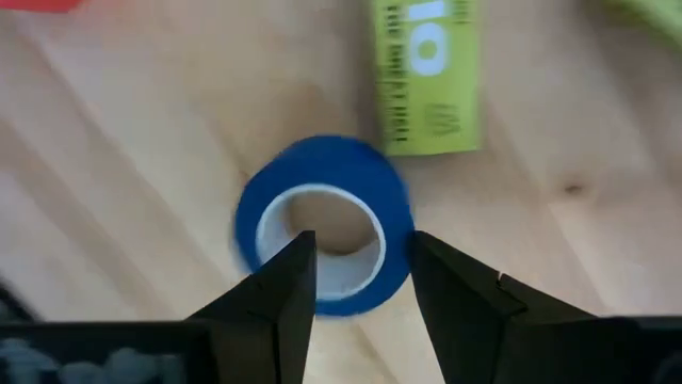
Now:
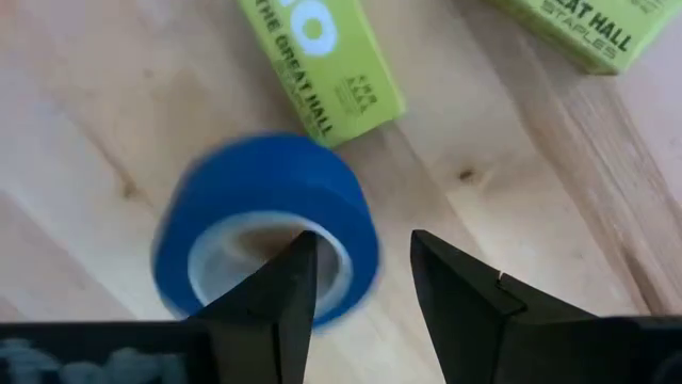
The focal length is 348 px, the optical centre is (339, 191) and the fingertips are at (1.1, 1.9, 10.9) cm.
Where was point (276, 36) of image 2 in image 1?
[393, 44]
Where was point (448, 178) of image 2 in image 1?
[553, 189]
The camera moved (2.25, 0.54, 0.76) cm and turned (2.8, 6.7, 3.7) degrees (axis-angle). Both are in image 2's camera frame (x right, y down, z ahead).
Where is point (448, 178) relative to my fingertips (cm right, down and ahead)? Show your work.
In image 1: (553, 189)
Lens distortion: small
Corrected for the turn = (553, 189) rotated by (-2.8, -6.7, -3.7) degrees = (500, 194)
Shift in x = 500 - 448 = 52 px
Pixels from centre = 500 - 339 = 161 px
Depth = (focal length × move right - pixels from centre × move ahead) / shift = (348 × 2.25 - 161 × 0.76) / 52 = (783 - 122.36) / 52 = 660.64 / 52 = 12.7 cm
Right of the camera = (x - centre x) × depth / focal length = (448 - 339) × 12.7 / 348 = 4.0 cm
Down from the camera = (y - centre y) × depth / focal length = (178 - 191) × 12.7 / 348 = -0.5 cm
Offset = (right, down, depth) - fingertips = (4.0, -0.5, 12.7) - (1.1, 1.9, 10.9) = (2.9, -2.4, 1.8) cm
Between the fingers? no
